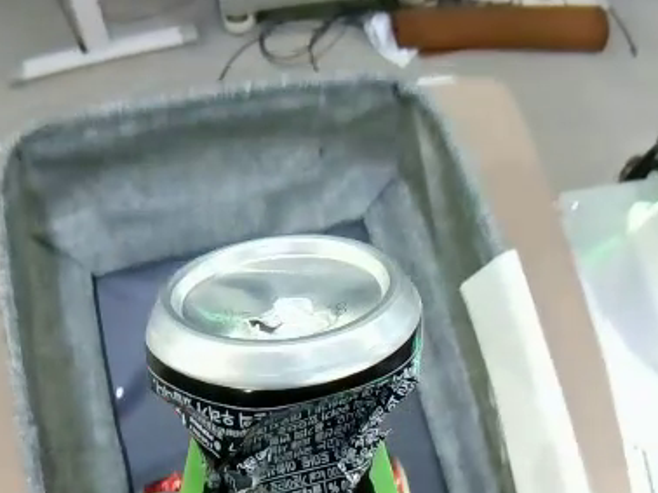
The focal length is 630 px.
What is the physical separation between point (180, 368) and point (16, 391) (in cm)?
15.1

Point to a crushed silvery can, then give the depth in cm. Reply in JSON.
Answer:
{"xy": [284, 391], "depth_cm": 10.2}

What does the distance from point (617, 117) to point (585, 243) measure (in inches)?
45.69

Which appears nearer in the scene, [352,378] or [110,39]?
[352,378]

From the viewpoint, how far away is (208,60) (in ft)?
4.92

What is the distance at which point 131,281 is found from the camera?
1.138 ft

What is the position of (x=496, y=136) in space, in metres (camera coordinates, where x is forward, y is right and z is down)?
(0.421, 0.116, -0.076)

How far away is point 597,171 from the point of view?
4.705 ft

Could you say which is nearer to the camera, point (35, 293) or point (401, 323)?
point (401, 323)

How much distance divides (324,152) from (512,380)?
0.531 ft

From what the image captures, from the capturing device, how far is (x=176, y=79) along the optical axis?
4.822ft

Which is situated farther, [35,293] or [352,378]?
[35,293]

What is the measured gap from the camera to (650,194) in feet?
1.81

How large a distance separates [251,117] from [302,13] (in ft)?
4.53

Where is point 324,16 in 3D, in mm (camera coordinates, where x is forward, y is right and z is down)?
(1582, 1, -600)

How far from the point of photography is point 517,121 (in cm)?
42.9

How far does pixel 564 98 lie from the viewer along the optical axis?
1.52m

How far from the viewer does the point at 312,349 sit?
0.10 m
